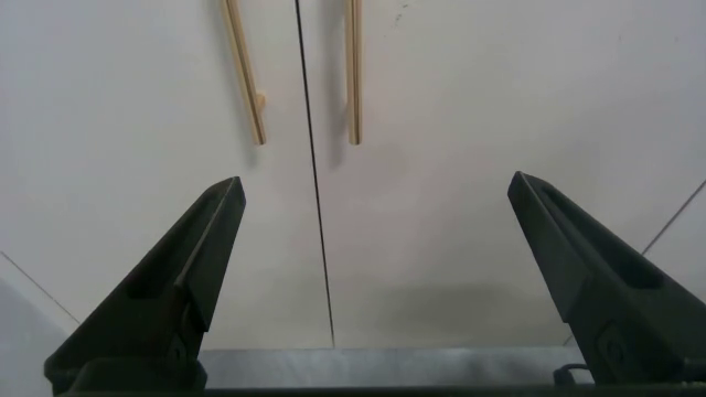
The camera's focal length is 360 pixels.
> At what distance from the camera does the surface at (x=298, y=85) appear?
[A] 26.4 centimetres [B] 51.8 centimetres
[A]
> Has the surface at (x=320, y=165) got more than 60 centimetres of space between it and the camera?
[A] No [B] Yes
[A]
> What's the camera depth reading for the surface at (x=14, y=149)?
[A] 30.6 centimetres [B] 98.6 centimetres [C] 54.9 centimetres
[A]
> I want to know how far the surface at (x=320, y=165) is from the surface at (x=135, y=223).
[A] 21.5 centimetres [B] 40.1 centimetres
[A]
